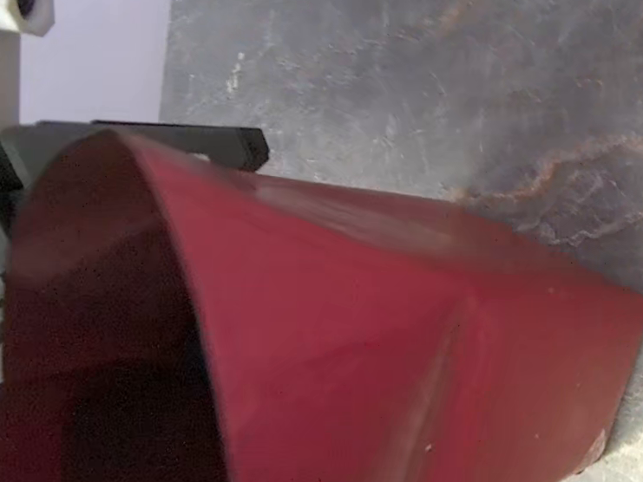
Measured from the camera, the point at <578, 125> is 0.258 m away.
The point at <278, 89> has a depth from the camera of 0.495 m.
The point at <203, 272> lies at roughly 0.124 m from the camera.
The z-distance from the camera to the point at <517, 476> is 0.191 m.
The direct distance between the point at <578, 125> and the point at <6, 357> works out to 0.232 m.
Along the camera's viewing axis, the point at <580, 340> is 0.197 m out.
